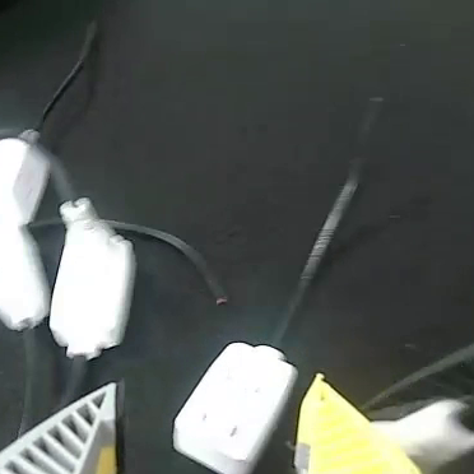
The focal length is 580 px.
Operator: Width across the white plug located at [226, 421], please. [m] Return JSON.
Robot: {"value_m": 0.032}
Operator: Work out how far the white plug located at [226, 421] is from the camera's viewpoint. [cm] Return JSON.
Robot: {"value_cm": 21.6}
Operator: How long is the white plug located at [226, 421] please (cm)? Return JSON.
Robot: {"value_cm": 5.3}
